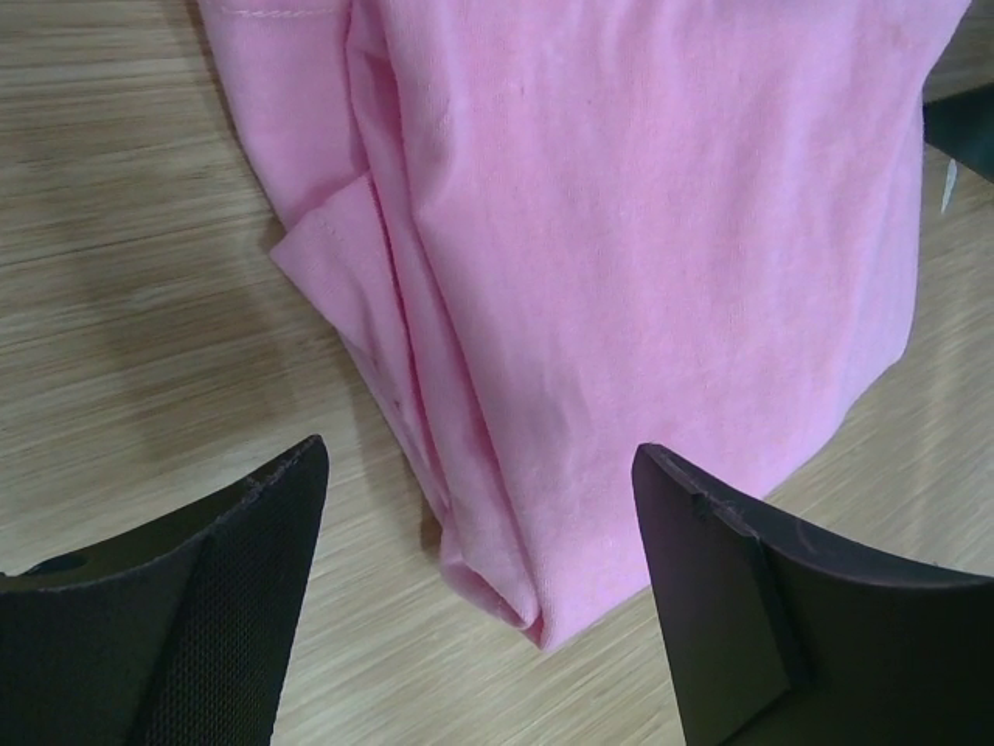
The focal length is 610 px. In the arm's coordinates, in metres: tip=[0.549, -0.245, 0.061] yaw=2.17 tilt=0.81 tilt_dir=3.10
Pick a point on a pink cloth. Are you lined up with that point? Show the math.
Pink cloth: at (595, 229)
Spot straight below the gripper: (467, 440)
Offset right in the image ≈ 0.038 m
Offset up in the image ≈ 0.053 m
Image right, in the arm's axes = (cos(yaw), sin(yaw)) = (cos(2.17), sin(2.17)) = (-0.564, 0.826)
Image up, in the arm's axes = (-sin(yaw), cos(yaw)) = (-0.826, -0.564)
Move = offset right · image right + offset up · image up = 0.038 · (-0.564, 0.826) + 0.053 · (-0.826, -0.564) = (-0.065, 0.001) m
Target = tip + move = (0.549, -0.245) + (-0.065, 0.001) = (0.484, -0.244) m
Length of the move = √((-0.065)² + 0.001²) = 0.065 m
Lined up (within 0.02 m)? 0.065 ≥ 0.02, so no
